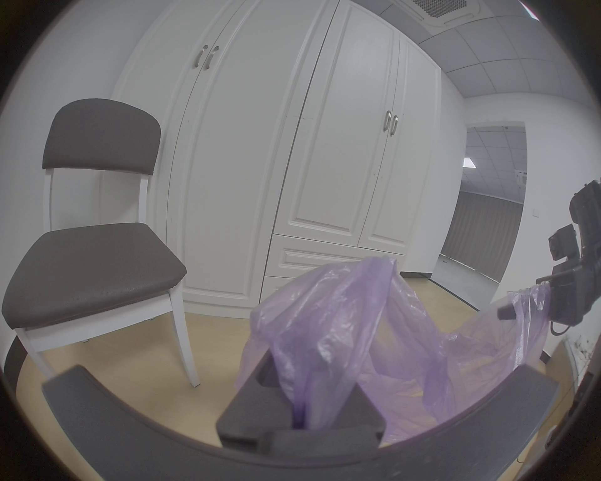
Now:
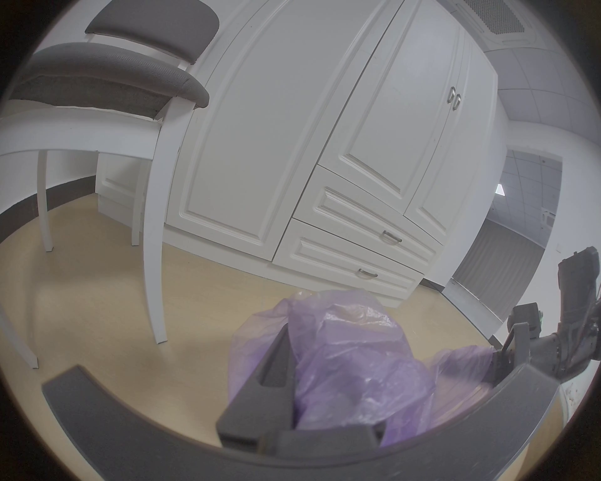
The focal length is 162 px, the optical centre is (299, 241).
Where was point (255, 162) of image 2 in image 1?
[226, 244]
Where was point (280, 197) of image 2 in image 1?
[252, 264]
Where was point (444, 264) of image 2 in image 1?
[425, 254]
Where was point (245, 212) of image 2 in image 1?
[229, 279]
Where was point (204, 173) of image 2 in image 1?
[190, 259]
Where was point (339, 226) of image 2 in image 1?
[303, 272]
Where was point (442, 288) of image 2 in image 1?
[430, 275]
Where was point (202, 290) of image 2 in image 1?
[212, 342]
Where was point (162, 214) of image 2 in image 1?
[185, 327]
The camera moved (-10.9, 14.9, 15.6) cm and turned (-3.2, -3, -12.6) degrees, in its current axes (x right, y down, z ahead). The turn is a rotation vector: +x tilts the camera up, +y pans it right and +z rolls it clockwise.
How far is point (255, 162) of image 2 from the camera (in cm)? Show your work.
Same point in image 1: (226, 244)
Lens distortion: too large to triangulate
Depth by eye ≈ 43.2 cm
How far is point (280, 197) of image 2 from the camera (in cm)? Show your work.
Same point in image 1: (252, 264)
Lens distortion: small
With the camera's turn undone = (252, 264) rotated by (3.2, 3, 12.6) degrees = (258, 245)
Parallax in y = 245 - 197 = 48 px
Pixels from centre = 245 - 241 = 4 px
Depth = (focal length · move down - pixels from centre · move ahead) / parallax = (162 · 14.9 - 4 · 15.6) / 48 = (2413.8 - 62.4) / 48 = 2351.4 / 48 = 49.0 cm
